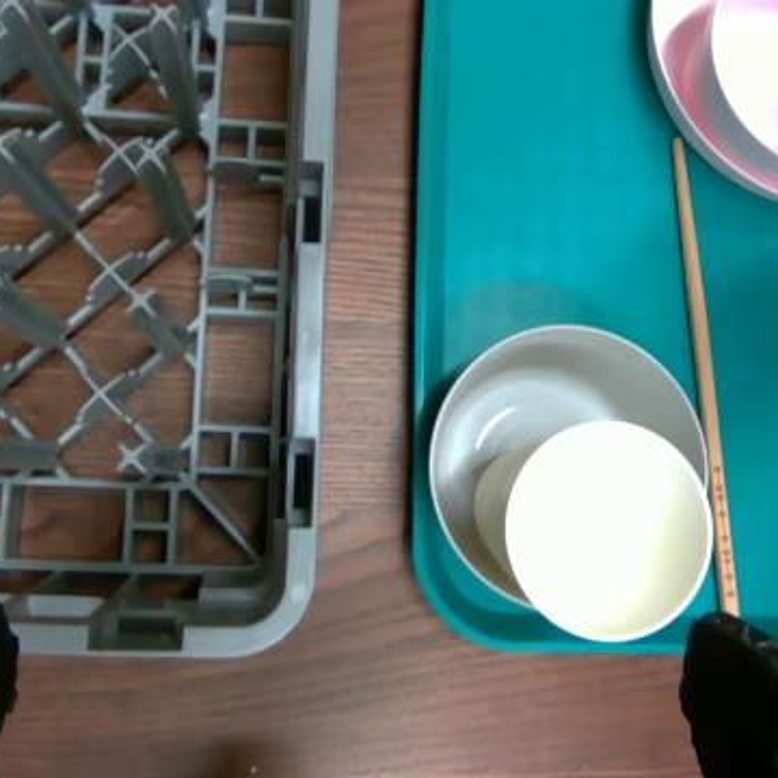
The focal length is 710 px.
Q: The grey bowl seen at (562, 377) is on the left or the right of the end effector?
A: Should be right.
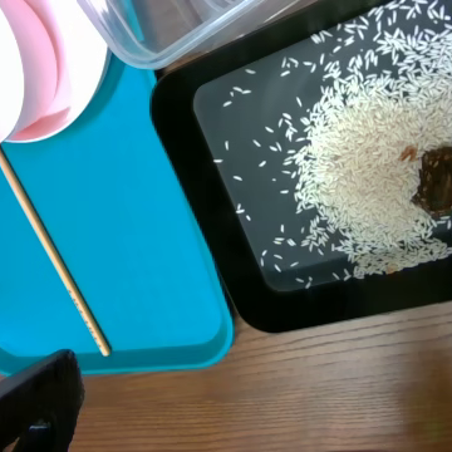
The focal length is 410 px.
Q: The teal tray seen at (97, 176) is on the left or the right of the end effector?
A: Should be left.
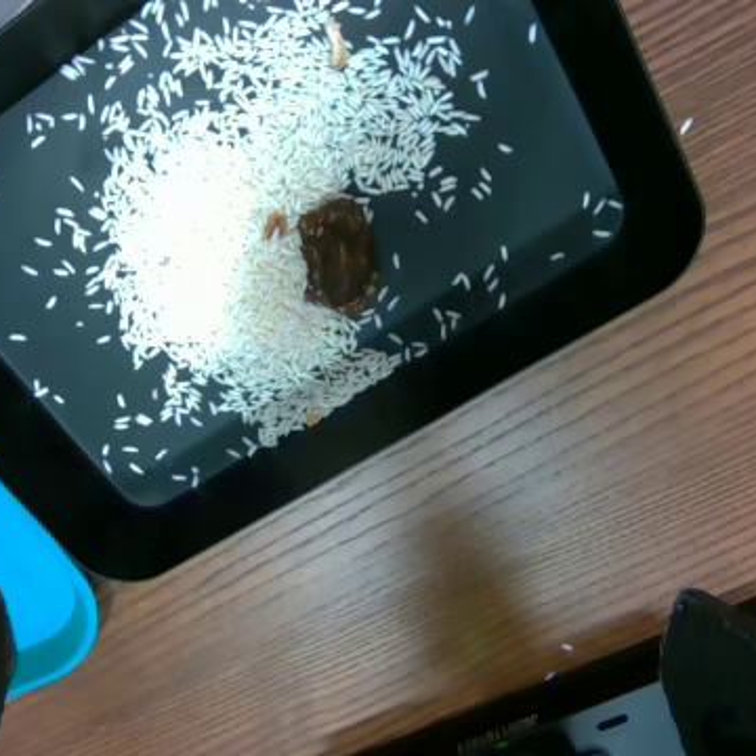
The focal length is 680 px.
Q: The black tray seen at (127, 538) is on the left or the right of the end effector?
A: Should be left.
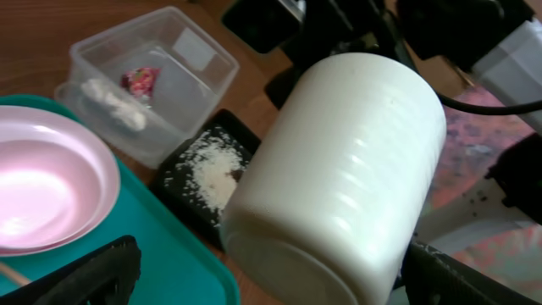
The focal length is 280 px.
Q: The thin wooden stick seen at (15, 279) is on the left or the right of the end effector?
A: Should be left.
